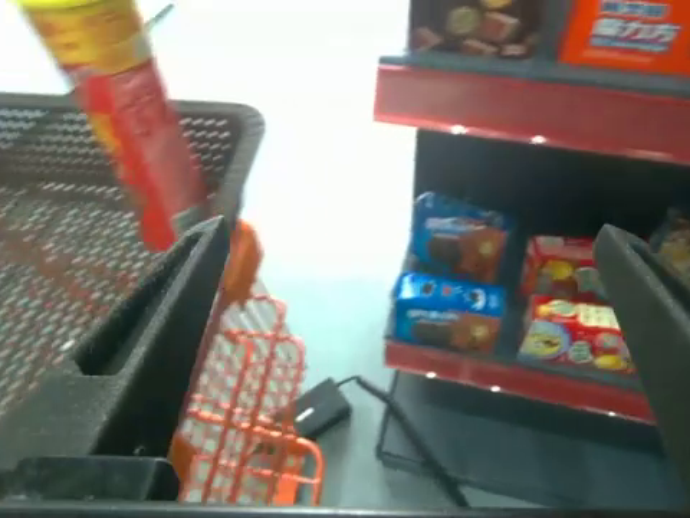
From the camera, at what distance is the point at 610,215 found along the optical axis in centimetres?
61.6

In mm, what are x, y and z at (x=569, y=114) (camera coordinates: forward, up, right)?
(321, 100, 157)

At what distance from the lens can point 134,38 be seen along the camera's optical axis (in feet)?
0.955

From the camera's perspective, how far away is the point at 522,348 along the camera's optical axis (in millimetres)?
603

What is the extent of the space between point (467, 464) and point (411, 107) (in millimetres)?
804

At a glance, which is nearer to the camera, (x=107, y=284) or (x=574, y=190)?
(x=107, y=284)

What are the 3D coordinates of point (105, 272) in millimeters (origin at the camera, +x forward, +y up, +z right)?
(405, -12, -198)

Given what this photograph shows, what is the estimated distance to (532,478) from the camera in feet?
2.960

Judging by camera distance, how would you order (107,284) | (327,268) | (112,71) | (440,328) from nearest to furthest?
(112,71) → (107,284) → (440,328) → (327,268)

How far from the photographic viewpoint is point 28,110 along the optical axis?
1.381 feet

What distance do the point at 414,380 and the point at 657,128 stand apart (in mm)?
806

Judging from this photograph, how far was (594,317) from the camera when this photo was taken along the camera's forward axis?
0.553 metres

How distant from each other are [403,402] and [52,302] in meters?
0.761

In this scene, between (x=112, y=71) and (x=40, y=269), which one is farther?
(x=40, y=269)

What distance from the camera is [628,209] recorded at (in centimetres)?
59.7

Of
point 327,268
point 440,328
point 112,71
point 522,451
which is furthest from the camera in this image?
point 327,268

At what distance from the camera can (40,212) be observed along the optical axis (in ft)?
1.464

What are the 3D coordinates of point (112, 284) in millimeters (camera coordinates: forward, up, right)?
(398, -21, -189)

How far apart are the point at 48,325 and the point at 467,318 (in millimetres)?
431

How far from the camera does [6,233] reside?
435 millimetres

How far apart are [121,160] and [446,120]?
0.753 feet

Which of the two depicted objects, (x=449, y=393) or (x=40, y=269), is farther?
(x=449, y=393)

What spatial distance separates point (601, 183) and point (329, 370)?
73.9cm
